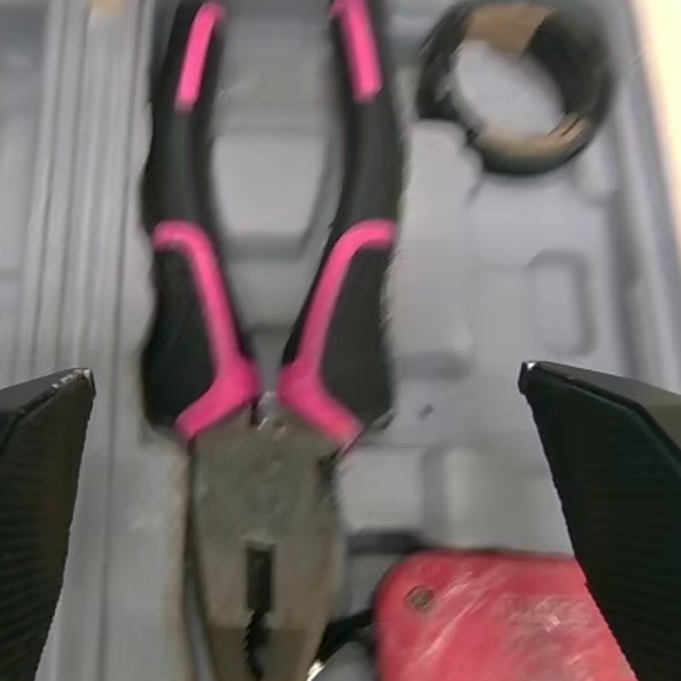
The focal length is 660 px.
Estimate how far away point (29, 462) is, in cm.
7.3
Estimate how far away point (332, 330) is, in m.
0.128
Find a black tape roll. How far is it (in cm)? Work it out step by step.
Pixel: (525, 27)
Edges: (434, 26), (591, 136)
Size in pixels = sqrt((591 - 434)**2 + (136 - 26)**2) = 192 px
Actual size ~ 4.5 cm
Distance from the camera = focal length * actual size / size in pixels = 660 * 4.5 / 192 = 15.5 cm
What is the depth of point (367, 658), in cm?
12.5
